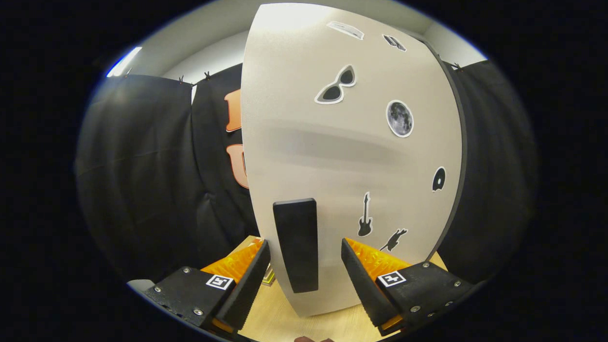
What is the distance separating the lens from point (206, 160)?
0.838 m

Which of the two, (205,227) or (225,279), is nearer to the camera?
(225,279)

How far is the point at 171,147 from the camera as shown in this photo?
69.9 cm

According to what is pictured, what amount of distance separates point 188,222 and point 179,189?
236mm

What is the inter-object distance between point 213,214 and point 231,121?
0.656 meters

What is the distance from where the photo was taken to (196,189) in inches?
31.99

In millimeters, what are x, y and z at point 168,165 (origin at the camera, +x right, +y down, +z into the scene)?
(-788, -49, 678)

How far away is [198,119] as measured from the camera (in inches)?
31.71

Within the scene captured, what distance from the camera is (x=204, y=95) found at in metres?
0.791

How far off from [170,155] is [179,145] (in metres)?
0.096

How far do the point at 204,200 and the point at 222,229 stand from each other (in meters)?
0.249

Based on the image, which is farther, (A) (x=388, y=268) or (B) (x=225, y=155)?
(B) (x=225, y=155)

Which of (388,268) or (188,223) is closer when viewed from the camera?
(388,268)

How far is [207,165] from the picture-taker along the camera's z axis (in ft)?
2.762

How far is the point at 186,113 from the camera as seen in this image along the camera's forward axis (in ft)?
2.559

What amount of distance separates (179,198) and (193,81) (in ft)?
3.340

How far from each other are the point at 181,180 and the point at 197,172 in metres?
0.128

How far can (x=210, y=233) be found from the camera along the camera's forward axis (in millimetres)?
820

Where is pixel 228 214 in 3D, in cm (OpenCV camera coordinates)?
(-47.8, 31.1, 88.6)

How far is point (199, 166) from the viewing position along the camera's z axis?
2.756 feet

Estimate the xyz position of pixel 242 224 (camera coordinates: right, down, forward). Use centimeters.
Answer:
(-39.2, 38.2, 90.4)
